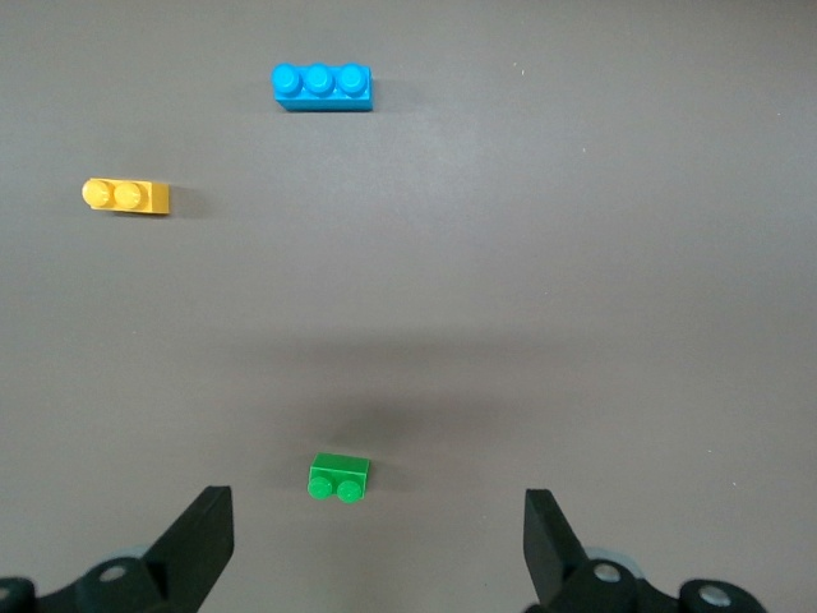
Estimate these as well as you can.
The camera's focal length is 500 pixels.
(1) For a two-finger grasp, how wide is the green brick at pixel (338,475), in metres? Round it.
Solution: 0.04
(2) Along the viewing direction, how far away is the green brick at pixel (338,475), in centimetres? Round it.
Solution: 54
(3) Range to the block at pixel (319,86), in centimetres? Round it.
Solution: 47
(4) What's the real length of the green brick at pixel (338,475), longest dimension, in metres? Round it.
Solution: 0.06
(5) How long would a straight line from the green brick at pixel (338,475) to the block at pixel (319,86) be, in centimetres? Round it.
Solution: 40
